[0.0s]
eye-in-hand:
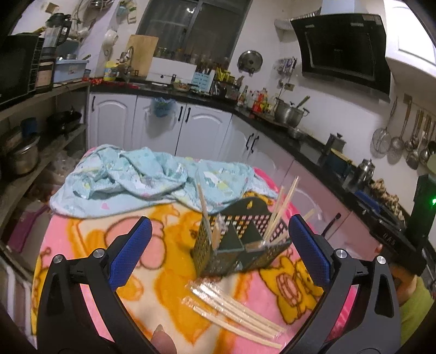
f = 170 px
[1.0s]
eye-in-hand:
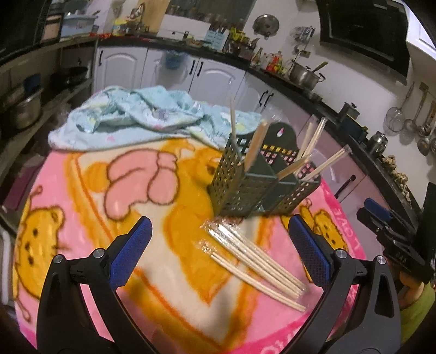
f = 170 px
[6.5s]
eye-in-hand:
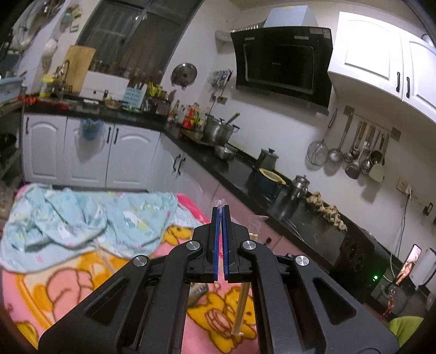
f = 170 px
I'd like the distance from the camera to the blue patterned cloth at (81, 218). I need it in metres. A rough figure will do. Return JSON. {"result_m": 0.3}
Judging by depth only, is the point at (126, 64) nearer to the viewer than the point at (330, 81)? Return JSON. {"result": false}
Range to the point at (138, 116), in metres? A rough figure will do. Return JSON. {"result_m": 1.4}
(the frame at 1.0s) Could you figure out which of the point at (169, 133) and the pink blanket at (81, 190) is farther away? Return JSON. {"result": "point at (169, 133)"}
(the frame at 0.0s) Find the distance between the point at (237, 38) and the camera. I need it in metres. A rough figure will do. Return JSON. {"result_m": 1.5}
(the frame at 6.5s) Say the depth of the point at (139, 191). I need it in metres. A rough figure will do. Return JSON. {"result_m": 1.5}
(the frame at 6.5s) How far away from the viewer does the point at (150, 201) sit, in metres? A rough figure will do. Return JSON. {"result_m": 0.6}
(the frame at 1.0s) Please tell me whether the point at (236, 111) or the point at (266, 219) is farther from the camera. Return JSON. {"result": "point at (236, 111)"}
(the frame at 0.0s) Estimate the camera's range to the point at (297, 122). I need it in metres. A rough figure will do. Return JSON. {"result_m": 1.1}
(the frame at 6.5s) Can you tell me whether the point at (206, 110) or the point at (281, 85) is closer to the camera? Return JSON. {"result": "point at (281, 85)"}
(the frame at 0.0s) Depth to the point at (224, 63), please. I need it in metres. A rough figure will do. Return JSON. {"result_m": 1.6}
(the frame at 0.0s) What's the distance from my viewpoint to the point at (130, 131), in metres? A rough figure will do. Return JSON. {"result_m": 1.2}
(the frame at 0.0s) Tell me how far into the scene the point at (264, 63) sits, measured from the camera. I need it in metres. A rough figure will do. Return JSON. {"result_m": 1.7}
